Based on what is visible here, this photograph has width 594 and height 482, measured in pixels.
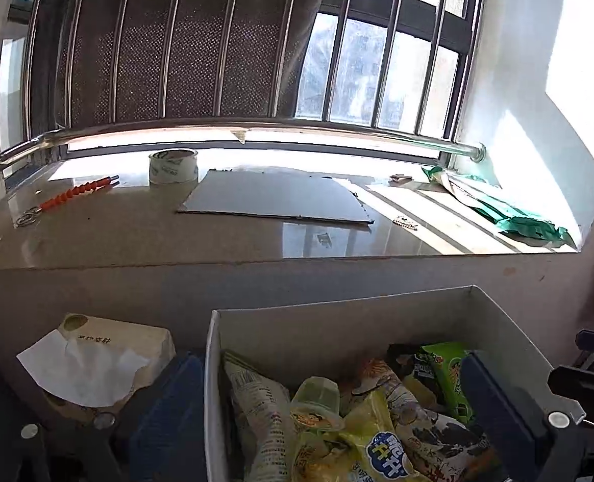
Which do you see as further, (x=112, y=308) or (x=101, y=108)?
(x=101, y=108)

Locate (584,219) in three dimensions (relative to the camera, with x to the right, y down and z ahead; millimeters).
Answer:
(622, -62, 473)

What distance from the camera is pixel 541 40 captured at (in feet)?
1.649

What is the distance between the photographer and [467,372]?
0.093m

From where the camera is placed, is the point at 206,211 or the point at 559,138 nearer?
the point at 206,211

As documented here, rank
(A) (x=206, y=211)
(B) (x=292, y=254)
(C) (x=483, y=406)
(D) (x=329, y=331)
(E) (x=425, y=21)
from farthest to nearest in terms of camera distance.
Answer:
(E) (x=425, y=21)
(A) (x=206, y=211)
(B) (x=292, y=254)
(D) (x=329, y=331)
(C) (x=483, y=406)

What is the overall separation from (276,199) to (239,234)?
12.5 centimetres

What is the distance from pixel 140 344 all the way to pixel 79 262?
5.00 inches

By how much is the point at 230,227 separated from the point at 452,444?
34.0 cm

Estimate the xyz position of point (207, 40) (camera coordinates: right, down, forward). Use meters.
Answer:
(-0.207, -0.442, 0.570)

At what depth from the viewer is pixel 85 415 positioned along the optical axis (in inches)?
8.06

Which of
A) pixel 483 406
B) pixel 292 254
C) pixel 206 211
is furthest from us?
pixel 206 211

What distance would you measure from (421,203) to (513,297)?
0.836 feet

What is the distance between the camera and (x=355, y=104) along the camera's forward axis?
0.710 meters

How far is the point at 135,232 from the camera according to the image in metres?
0.361

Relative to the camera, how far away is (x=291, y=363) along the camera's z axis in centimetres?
29.4

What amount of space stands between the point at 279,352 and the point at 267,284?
0.080 m

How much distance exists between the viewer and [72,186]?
1.633 ft

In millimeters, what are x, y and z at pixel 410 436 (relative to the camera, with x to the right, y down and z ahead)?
(89, 160, 208)

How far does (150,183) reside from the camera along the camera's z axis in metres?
0.524

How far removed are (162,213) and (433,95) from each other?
0.781 m

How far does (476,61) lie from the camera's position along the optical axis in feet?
2.486

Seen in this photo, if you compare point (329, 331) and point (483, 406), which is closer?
point (483, 406)
